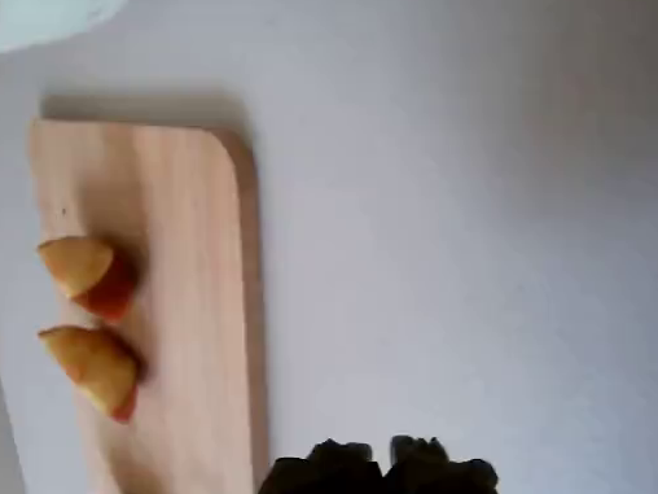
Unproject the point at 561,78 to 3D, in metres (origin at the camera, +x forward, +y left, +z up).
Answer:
(0.096, -0.045, 0.033)

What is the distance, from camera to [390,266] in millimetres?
127

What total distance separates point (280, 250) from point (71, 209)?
0.389 ft

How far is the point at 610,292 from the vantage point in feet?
0.328

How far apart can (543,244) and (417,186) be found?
0.031 meters

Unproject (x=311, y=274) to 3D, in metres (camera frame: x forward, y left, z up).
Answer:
(0.143, 0.006, -0.009)

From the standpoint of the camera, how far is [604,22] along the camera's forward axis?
3.55 inches

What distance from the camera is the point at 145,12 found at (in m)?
0.155

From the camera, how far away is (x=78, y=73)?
188 mm

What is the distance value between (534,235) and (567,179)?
13mm

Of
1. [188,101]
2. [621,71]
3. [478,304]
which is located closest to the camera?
[621,71]

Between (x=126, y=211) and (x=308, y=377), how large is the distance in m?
0.098

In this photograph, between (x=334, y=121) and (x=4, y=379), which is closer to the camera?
(x=334, y=121)

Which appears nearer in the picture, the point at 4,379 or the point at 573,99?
the point at 573,99

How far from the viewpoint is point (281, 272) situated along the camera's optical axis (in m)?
0.149

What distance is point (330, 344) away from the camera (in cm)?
14.5

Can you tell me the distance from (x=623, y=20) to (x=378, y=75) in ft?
0.160

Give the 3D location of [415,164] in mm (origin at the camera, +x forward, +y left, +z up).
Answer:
(116, -21, 20)

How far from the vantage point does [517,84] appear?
0.100m

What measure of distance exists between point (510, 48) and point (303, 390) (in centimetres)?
11.8

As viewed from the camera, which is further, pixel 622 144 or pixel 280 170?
pixel 280 170

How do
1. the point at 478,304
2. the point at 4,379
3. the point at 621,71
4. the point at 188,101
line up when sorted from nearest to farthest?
the point at 621,71 < the point at 478,304 < the point at 188,101 < the point at 4,379

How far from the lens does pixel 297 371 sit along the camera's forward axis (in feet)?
0.517
